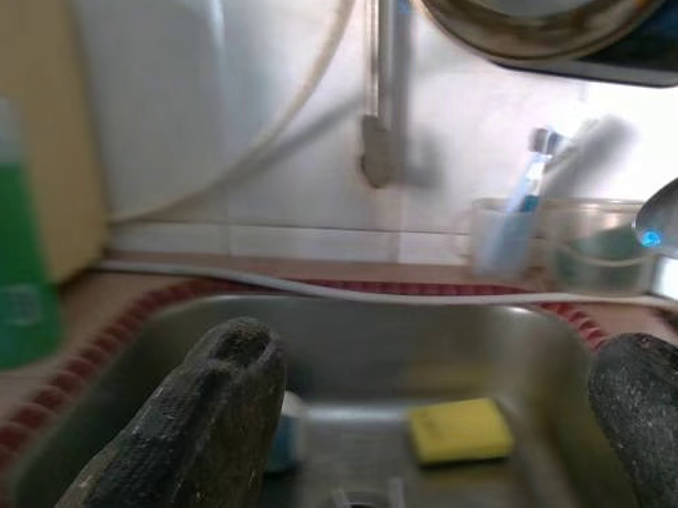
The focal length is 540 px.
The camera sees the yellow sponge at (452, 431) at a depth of 54.4 cm.
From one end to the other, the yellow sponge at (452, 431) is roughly 9.8 cm.
